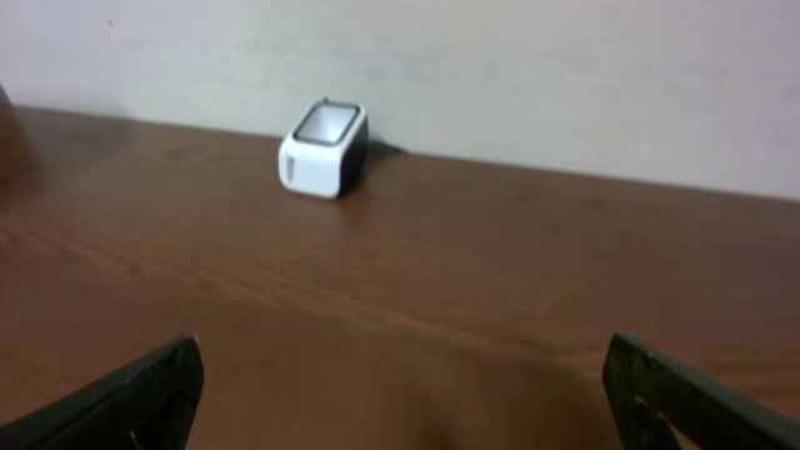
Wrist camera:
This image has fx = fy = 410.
Ignoring sideways offset, the scanner is ahead of the fingertips along the tool axis by 42.5cm.
The side-to-side move that centers the gripper on the scanner is 9.4cm left.
